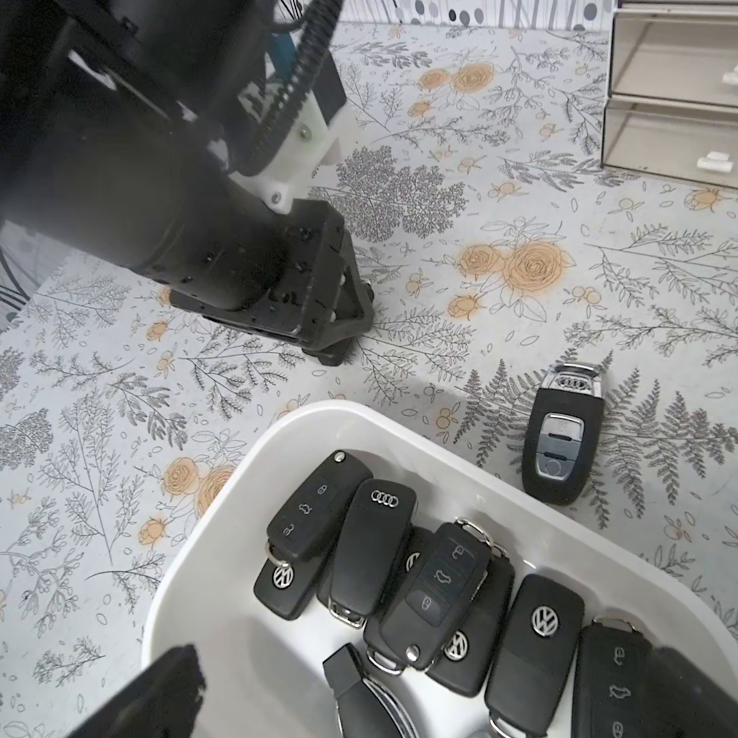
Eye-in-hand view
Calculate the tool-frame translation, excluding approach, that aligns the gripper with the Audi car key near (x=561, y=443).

right 7.7 cm and down 4.2 cm

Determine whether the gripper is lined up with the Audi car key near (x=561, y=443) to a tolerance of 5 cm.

nope

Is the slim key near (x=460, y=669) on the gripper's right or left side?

right

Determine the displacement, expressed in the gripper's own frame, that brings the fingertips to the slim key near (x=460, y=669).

right 1.9 cm, down 11.7 cm and forward 8.6 cm

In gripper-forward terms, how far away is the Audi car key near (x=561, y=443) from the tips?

16.1 cm

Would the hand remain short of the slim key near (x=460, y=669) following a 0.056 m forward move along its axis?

yep

